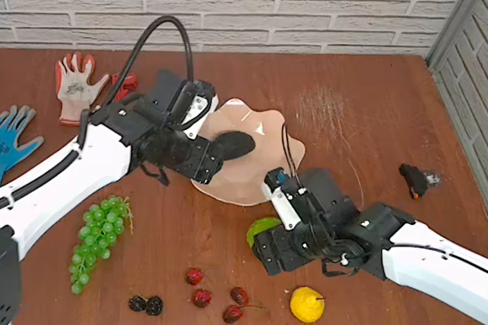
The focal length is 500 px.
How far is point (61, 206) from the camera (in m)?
0.53
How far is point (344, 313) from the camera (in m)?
0.86
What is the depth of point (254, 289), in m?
0.88
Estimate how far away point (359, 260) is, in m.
0.59
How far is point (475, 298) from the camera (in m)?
0.51
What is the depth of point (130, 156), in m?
0.60
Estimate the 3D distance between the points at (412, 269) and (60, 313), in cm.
57.3
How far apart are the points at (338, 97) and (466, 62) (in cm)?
31.2
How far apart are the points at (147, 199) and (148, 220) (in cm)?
4.1
